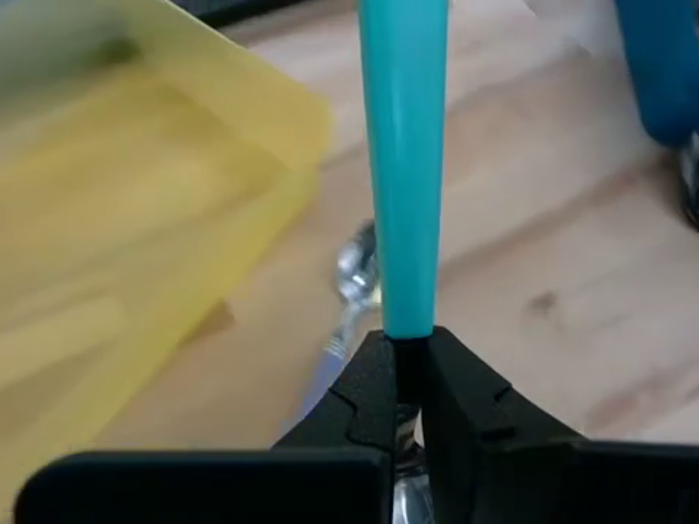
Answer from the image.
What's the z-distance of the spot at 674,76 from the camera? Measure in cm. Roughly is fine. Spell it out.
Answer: twenty-nine centimetres
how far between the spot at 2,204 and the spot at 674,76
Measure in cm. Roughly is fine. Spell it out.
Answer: forty-two centimetres
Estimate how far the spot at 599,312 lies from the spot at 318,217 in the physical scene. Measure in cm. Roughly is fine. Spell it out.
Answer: seventeen centimetres
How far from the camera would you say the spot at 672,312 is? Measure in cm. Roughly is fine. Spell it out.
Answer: twenty-seven centimetres
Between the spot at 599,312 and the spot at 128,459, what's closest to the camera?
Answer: the spot at 128,459
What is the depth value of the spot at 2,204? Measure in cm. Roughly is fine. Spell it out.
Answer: twenty-seven centimetres
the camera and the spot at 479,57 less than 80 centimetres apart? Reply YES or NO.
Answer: YES
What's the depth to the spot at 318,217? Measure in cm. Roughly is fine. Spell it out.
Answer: twenty-eight centimetres
